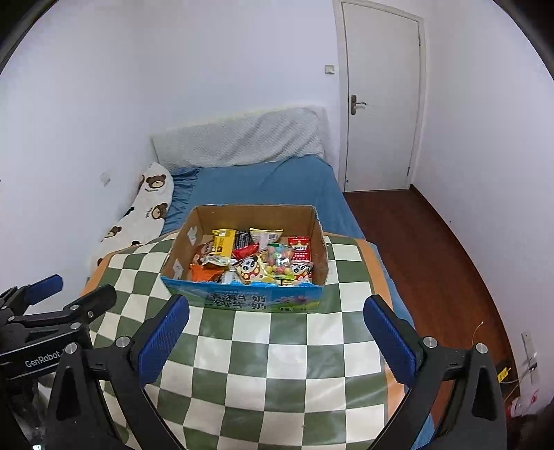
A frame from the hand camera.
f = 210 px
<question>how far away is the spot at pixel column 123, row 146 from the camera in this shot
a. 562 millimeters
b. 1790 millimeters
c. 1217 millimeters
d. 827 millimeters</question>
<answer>c</answer>
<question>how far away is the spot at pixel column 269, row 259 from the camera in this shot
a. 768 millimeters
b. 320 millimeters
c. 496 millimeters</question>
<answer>c</answer>
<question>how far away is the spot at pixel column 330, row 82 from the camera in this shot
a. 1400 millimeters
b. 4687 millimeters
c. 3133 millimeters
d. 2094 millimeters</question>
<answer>a</answer>
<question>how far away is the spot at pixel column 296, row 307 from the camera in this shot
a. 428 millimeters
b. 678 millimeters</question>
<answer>a</answer>
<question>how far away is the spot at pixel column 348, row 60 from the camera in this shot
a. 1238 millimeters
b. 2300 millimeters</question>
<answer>a</answer>
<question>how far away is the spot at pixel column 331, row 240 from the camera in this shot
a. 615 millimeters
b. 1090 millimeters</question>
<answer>a</answer>
